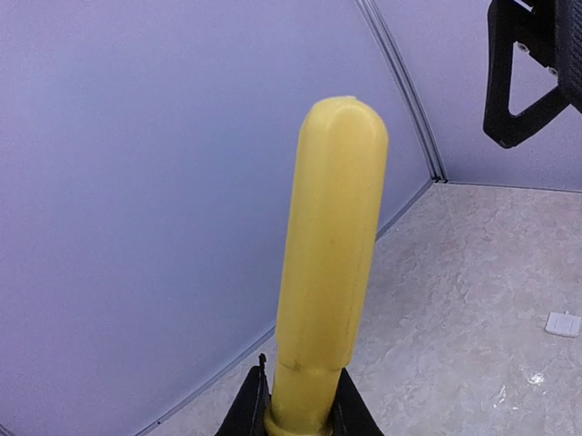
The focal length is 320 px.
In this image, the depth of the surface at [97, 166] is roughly 43.9 centimetres.
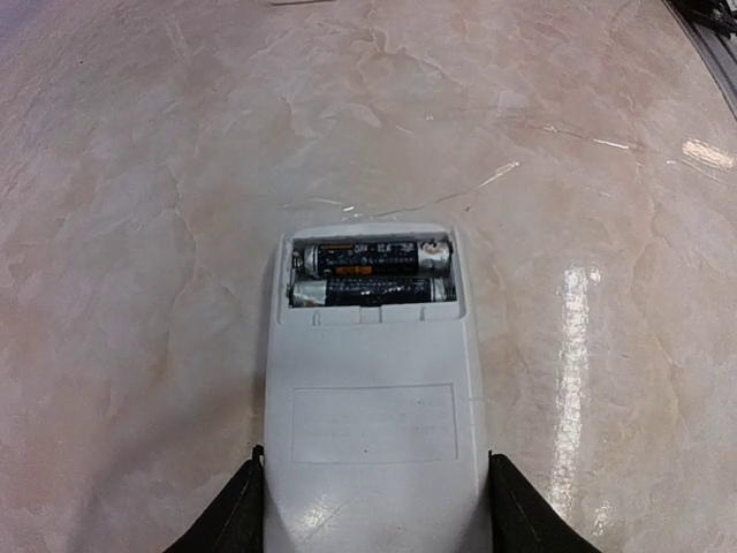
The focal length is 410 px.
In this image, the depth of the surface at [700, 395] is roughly 10.0 centimetres.
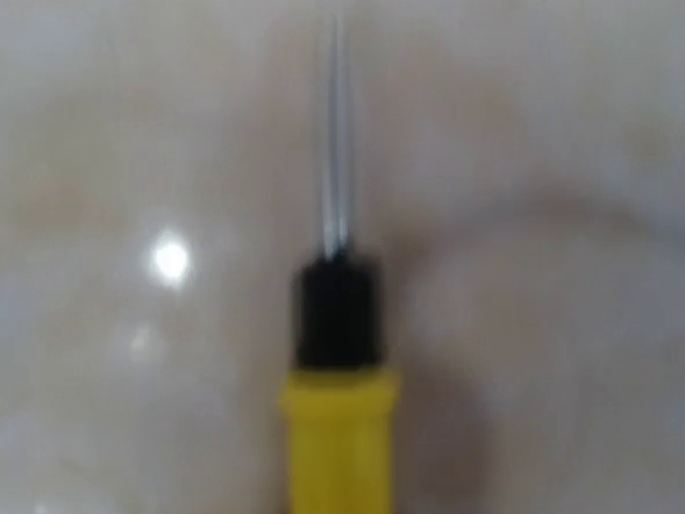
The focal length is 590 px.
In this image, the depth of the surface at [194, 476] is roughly 9.9 centimetres.
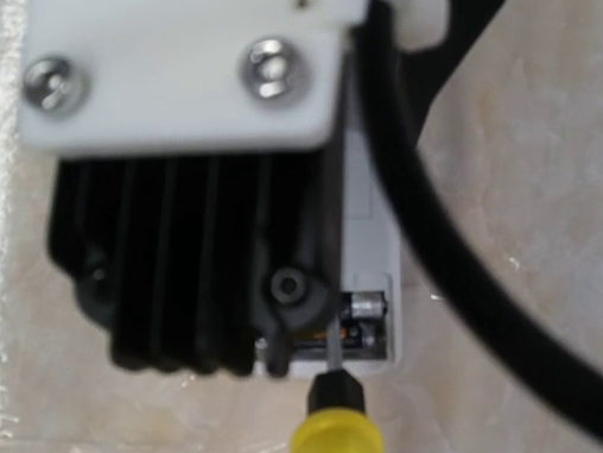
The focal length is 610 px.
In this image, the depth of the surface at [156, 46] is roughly 6.3 centimetres.
